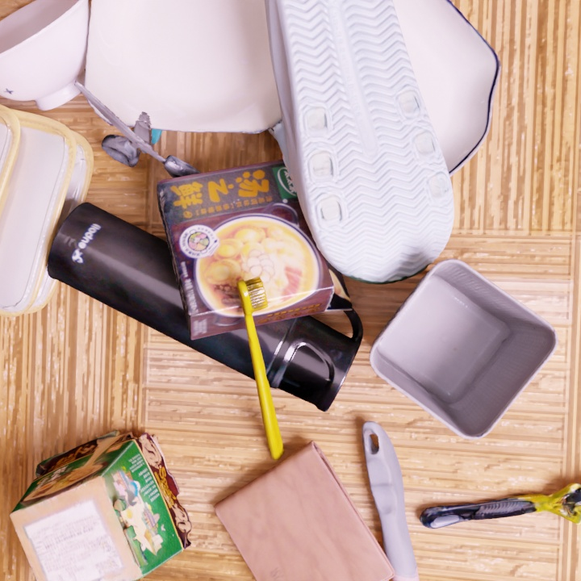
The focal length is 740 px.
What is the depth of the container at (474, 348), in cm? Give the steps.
Edge pixels: (402, 304), (522, 391)
Physical size across the view ≈ 10.4 cm
Apparent size = sqrt((522 - 402)^2 + (391 - 304)^2) = 148 px
Distance from the camera = focal length * physical size / apparent size = 740 * 10.4 / 148 = 52.0 cm
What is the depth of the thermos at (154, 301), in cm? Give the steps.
Edge pixels: (58, 227), (352, 362)
Physical size across the view ≈ 25.5 cm
Apparent size = sqrt((352 - 58)^2 + (362 - 227)^2) = 324 px
Distance from the camera = focal length * physical size / apparent size = 740 * 25.5 / 324 = 58.2 cm
